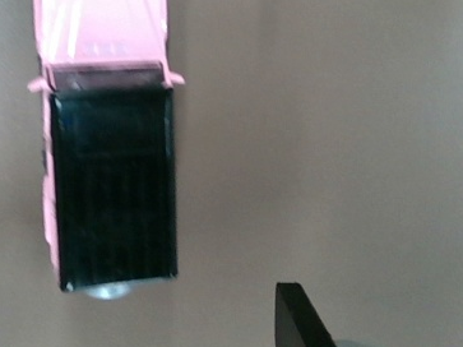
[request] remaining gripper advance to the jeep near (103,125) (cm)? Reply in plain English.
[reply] Measured along the approach axis, the fingertips are short of the jeep near (103,125) by 0.6 cm.
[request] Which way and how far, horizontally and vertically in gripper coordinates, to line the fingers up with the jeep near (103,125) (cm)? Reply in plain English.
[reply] The sideways and vertical offset from the gripper's axis to the jeep near (103,125) is 0.9 cm to the left and 5.5 cm up.
